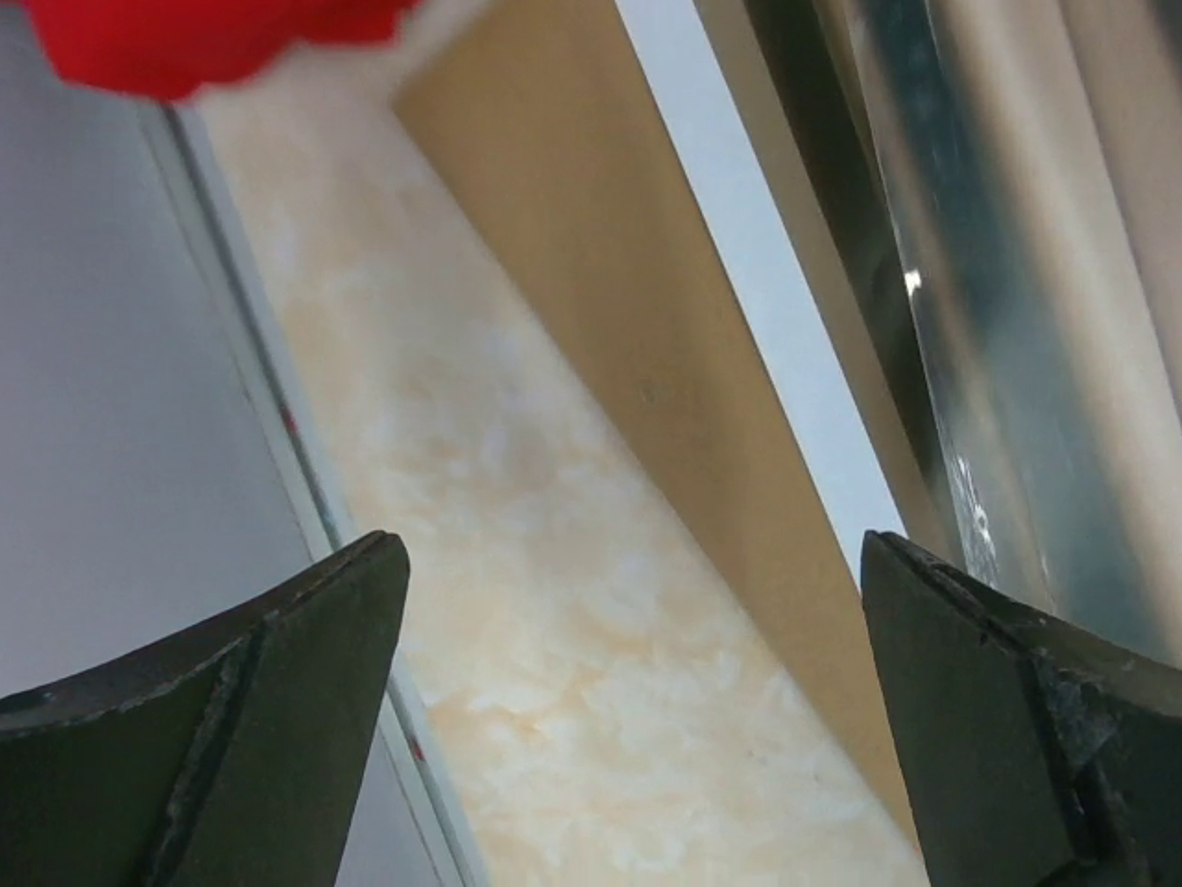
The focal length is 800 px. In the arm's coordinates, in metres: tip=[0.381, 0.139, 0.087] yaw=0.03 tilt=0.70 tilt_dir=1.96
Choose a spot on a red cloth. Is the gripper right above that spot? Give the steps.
Red cloth: pixel (137, 47)
Spot straight below the gripper: (702, 462)
Offset right in the picture: about -0.147 m
Offset up in the picture: about 0.106 m
Picture right, in the arm's axes = (cos(yaw), sin(yaw)) = (cos(0.03), sin(0.03)) = (1.000, 0.030)
Picture up, in the arm's axes = (-sin(yaw), cos(yaw)) = (-0.030, 1.000)
Move = offset right * picture right + offset up * picture up = -0.147 * (1.000, 0.030) + 0.106 * (-0.030, 1.000) = (-0.150, 0.102) m
Target = tip + move = (0.381, 0.139) + (-0.150, 0.102) = (0.231, 0.241) m
Distance to move = sqrt((-0.150)^2 + 0.102^2) = 0.181 m
Lined up (within 0.02 m)? 0.181 >= 0.02, so no
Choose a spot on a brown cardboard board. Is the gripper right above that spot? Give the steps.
Brown cardboard board: pixel (529, 111)
Spot straight below the gripper: (702, 462)
Offset right in the picture: about -0.045 m
Offset up in the picture: about 0.089 m
Picture right, in the arm's axes = (cos(yaw), sin(yaw)) = (cos(0.03), sin(0.03)) = (1.000, 0.030)
Picture up, in the arm's axes = (-sin(yaw), cos(yaw)) = (-0.030, 1.000)
Move = offset right * picture right + offset up * picture up = -0.045 * (1.000, 0.030) + 0.089 * (-0.030, 1.000) = (-0.048, 0.088) m
Target = tip + move = (0.381, 0.139) + (-0.048, 0.088) = (0.333, 0.227) m
Distance to move = sqrt((-0.048)^2 + 0.088^2) = 0.100 m
Lined up (within 0.02 m)? 0.100 >= 0.02, so no
